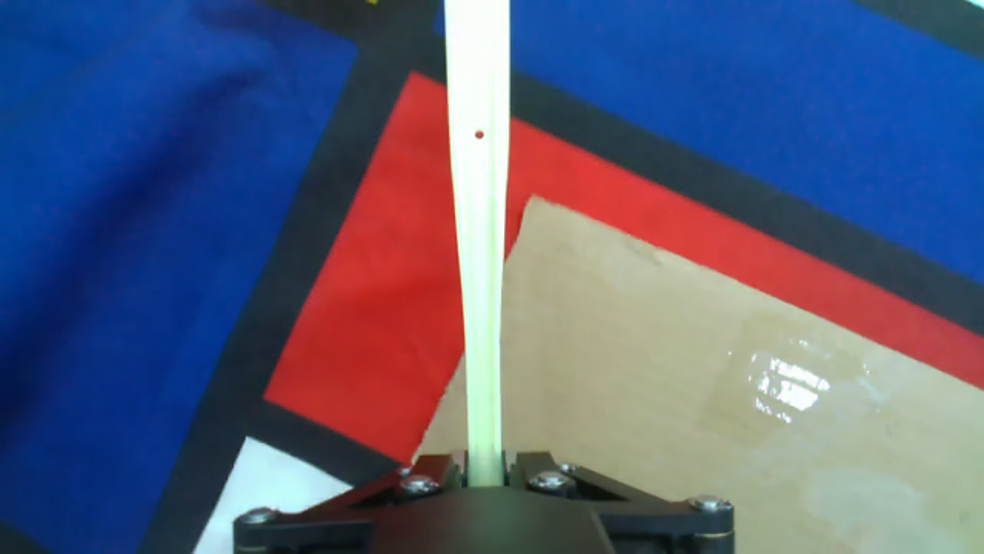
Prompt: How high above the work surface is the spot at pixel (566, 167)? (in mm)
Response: Measured up from the work surface, the spot at pixel (566, 167) is at 0 millimetres.

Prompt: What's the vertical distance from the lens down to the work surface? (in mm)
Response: The lens's height over the work surface is 300 millimetres.

